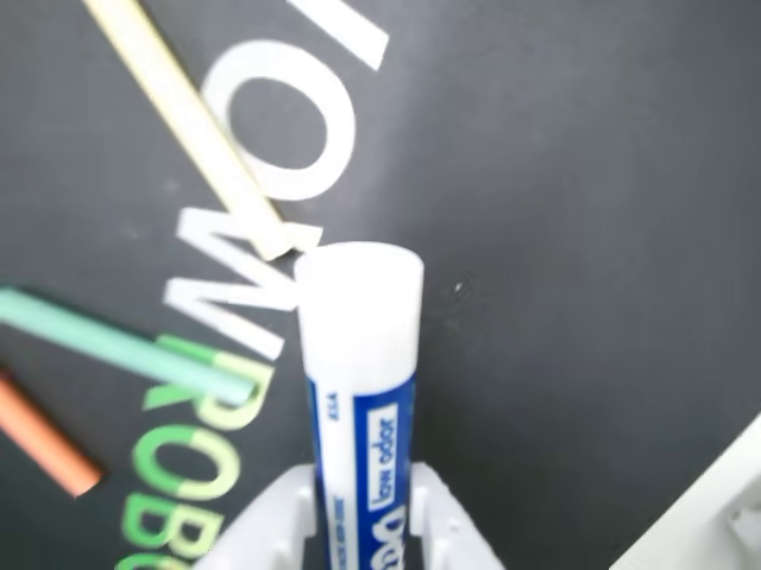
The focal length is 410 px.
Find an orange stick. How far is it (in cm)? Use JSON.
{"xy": [48, 439], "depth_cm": 14.9}
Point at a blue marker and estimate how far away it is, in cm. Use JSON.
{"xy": [360, 392], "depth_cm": 8.4}
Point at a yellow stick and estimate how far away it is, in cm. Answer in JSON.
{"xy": [180, 118], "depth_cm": 10.0}
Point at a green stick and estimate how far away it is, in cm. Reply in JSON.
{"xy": [119, 344], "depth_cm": 13.0}
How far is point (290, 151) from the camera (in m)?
0.112
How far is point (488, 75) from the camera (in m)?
0.104
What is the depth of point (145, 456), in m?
0.161
